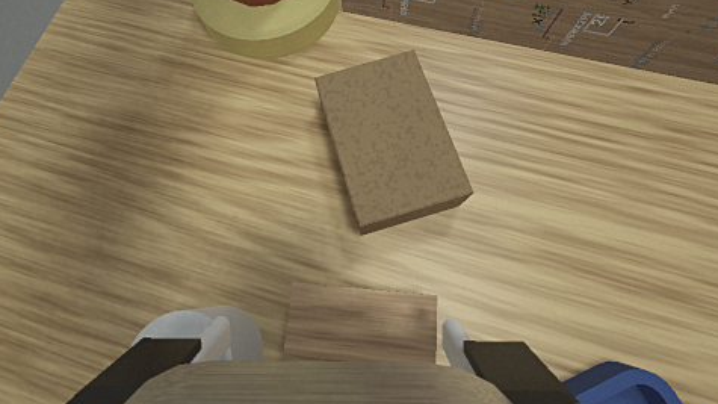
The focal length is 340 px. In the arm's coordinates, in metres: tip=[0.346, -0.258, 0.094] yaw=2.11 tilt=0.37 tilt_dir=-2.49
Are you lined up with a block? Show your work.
Block: pixel (362, 324)
Spot straight below the gripper: (342, 323)
Gap right in the image ≈ 0.008 m
Gap up in the image ≈ 0.000 m
Image right, in the arm's axes = (cos(yaw), sin(yaw)) = (cos(2.11), sin(2.11)) = (-0.513, 0.858)
Image up, in the arm's axes = (-sin(yaw), cos(yaw)) = (-0.858, -0.513)
Move = gap right × image right + gap up × image up = 0.008 × (-0.513, 0.858) + 0.000 × (-0.858, -0.513) = (-0.004, 0.007) m
Target = tip + move = (0.346, -0.258) + (-0.004, 0.007) = (0.342, -0.251) m
Distance to move = √((-0.004)² + 0.007²) = 0.008 m
Lined up (within 0.02 m)? 0.008 < 0.02, so yes
